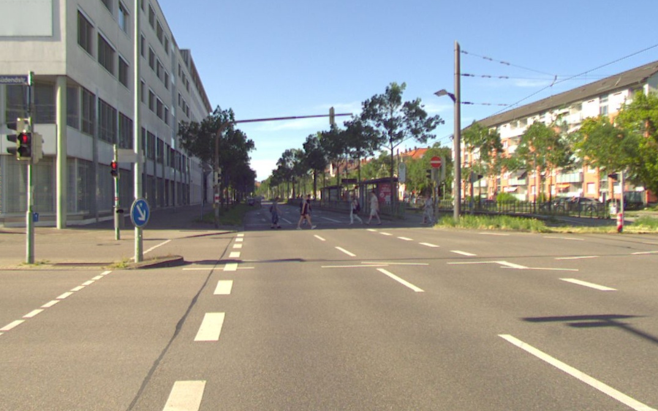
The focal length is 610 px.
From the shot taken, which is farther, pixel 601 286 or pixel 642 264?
pixel 642 264

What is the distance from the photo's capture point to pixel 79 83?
28600mm

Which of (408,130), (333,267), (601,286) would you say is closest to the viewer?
(601,286)

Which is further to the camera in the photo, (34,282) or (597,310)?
(34,282)

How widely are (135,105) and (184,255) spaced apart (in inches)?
1201

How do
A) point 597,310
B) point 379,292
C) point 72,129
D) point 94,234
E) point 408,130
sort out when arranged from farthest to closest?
point 408,130 > point 72,129 > point 94,234 > point 379,292 > point 597,310

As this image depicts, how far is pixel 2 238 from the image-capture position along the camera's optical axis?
22094 millimetres

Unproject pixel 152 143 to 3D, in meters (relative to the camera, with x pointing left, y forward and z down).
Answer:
(15.68, 52.79, -5.42)

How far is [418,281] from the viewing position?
10.9 meters

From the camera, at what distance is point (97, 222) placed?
32.3 metres

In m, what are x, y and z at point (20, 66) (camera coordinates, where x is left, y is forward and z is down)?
(13.78, 25.86, -6.06)

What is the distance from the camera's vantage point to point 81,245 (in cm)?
2059

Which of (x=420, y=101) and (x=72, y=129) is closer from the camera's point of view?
(x=72, y=129)

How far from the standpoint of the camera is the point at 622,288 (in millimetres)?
10384

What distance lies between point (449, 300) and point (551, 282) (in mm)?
3130

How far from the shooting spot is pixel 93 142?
104ft

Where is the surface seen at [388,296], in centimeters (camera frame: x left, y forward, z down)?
(-87, 941, 132)

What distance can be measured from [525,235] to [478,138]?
31856 mm

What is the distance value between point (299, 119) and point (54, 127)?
11863 mm

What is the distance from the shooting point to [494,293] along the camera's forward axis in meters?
9.71

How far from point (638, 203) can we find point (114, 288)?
75.1 m

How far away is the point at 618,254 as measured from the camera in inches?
650

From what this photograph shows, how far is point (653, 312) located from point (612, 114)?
77.6 m
